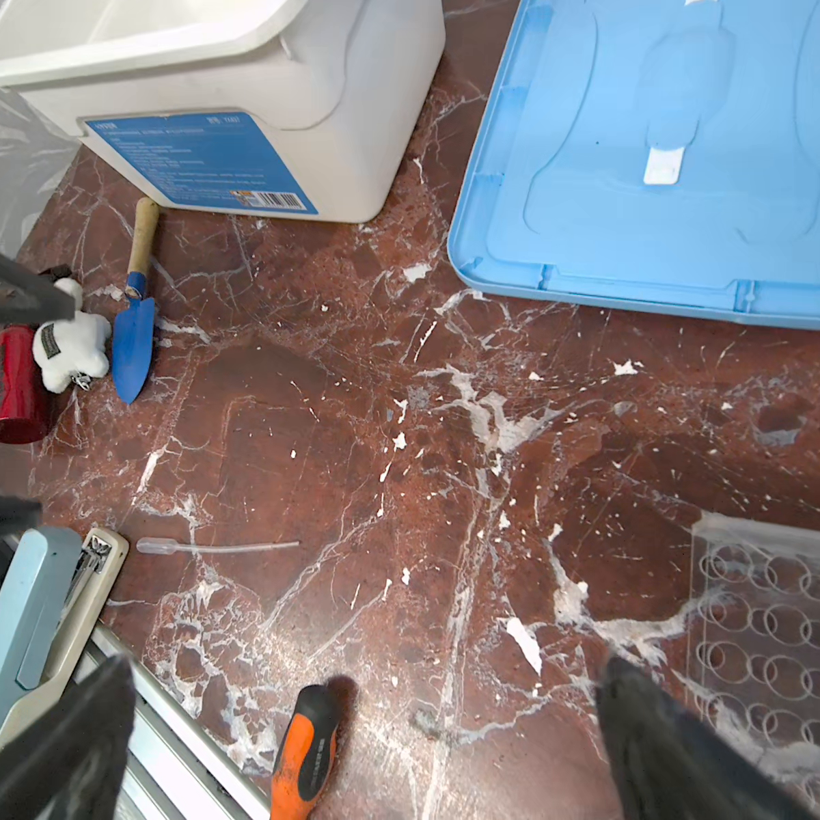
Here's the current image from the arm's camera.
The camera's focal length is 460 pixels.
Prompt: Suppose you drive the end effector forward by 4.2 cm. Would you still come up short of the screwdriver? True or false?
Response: True.

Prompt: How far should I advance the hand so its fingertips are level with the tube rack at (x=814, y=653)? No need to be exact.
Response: 8 cm.

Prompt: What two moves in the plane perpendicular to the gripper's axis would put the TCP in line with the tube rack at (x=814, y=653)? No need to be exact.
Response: Right: 21 cm, down: 9 cm.

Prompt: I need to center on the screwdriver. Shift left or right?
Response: Left.

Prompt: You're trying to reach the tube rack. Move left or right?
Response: Right.

